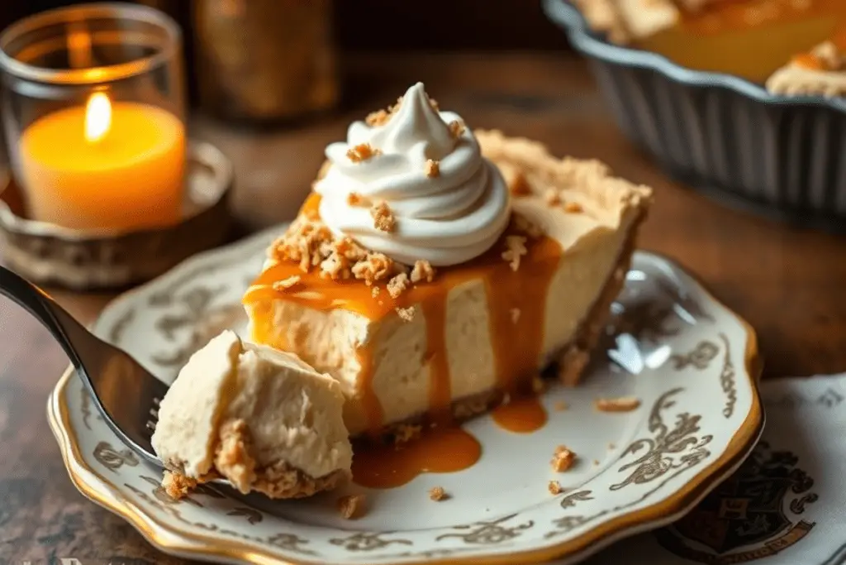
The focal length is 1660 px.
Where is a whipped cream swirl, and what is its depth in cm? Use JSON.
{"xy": [415, 195], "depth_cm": 47.4}
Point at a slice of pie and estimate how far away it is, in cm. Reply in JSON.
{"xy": [444, 267], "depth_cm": 47.7}
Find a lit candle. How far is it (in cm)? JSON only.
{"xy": [105, 165], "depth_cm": 55.8}
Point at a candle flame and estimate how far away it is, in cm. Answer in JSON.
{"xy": [97, 117], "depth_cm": 56.0}
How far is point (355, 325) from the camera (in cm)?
45.9
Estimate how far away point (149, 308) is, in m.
0.515
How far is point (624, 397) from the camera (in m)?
0.493
